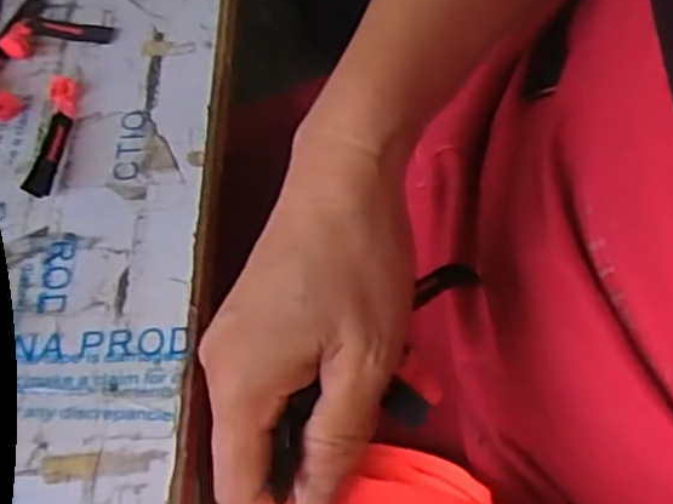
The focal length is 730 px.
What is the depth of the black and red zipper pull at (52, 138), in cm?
37.8
